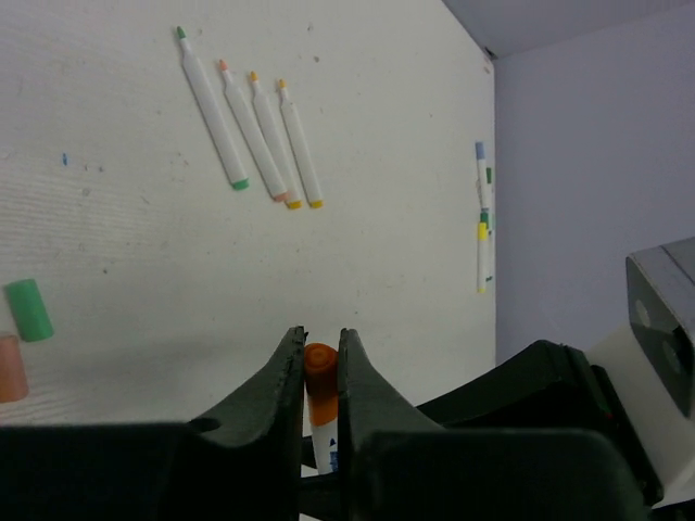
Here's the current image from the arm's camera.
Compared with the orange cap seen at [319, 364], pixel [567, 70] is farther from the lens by 0.659 m.
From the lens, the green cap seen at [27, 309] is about 0.204 m away.
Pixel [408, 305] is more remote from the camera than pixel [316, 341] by 0.144 m.
